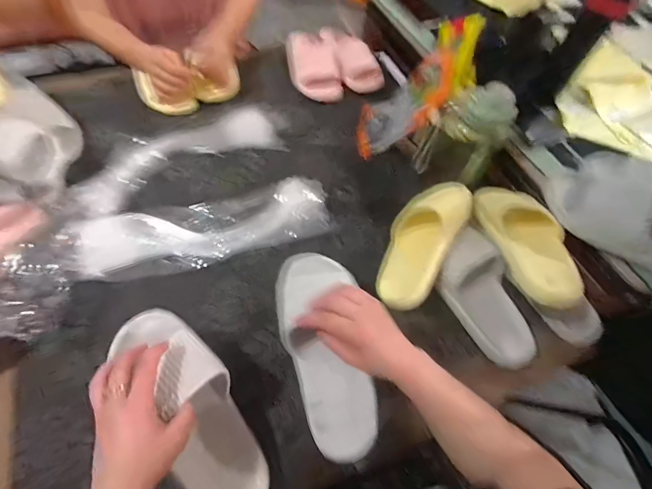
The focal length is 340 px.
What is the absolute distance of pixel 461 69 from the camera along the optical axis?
631 millimetres

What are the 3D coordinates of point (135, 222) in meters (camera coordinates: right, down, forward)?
(-0.328, -0.037, 0.582)

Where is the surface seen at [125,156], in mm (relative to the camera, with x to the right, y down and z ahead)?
(-388, -170, 653)

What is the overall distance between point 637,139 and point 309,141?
644mm

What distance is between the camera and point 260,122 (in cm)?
75.8

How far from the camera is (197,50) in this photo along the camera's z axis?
772 millimetres

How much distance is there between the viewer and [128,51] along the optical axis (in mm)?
783

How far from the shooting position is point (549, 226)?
0.53 metres

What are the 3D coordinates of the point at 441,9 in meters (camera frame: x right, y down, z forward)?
(0.303, -0.620, 0.890)

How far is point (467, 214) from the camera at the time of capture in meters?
0.59

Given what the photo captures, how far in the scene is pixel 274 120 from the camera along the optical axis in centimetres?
76.3

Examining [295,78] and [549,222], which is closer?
[549,222]

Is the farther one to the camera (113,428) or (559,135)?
(559,135)

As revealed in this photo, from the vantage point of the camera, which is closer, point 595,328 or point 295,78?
point 595,328

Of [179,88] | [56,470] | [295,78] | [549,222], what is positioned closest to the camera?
[56,470]

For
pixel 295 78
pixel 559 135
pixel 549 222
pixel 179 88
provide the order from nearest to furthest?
1. pixel 549 222
2. pixel 559 135
3. pixel 179 88
4. pixel 295 78

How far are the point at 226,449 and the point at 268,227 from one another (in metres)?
0.34

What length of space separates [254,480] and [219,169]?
55.1 cm

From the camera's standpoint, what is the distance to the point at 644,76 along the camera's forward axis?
73.7 cm

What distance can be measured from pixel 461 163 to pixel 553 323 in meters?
0.31

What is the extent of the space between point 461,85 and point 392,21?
1.186 ft

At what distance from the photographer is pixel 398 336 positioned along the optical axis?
0.41m

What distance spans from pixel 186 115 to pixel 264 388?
2.040 ft
